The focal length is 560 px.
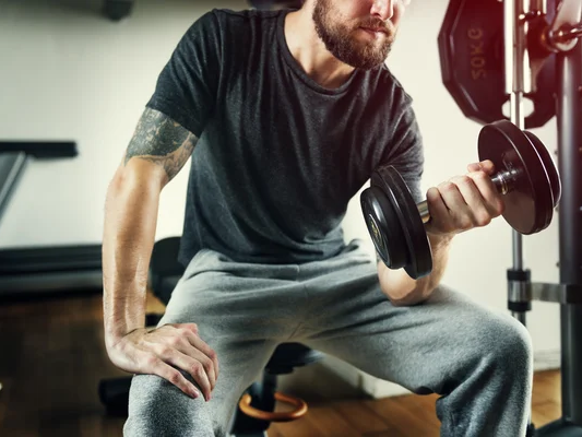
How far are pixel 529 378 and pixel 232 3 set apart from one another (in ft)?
3.31

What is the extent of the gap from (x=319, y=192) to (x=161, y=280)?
0.46 meters

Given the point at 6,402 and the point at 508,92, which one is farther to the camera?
the point at 6,402

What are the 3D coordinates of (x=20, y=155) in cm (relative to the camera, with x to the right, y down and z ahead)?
(-99, -23, 204)

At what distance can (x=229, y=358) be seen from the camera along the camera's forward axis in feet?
3.06

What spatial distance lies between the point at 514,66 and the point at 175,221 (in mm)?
748

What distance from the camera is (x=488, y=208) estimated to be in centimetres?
80

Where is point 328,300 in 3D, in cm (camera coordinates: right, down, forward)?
(7, 16, 107)

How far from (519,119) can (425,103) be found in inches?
11.9

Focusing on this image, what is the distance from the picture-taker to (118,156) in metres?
1.39

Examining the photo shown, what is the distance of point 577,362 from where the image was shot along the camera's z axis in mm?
1265

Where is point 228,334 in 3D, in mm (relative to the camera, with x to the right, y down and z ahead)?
(-107, 200, 957)

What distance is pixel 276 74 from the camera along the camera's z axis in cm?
106

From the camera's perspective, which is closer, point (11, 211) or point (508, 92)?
point (508, 92)

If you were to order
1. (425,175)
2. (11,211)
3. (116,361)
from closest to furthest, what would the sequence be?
(116,361)
(425,175)
(11,211)

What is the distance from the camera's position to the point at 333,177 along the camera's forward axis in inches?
43.2

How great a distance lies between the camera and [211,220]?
1101 mm

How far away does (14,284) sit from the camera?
2.16 m

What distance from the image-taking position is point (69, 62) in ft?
4.67

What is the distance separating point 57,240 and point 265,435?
0.90m

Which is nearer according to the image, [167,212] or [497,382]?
[497,382]

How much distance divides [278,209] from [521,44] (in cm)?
58

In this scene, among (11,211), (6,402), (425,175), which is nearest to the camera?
(425,175)
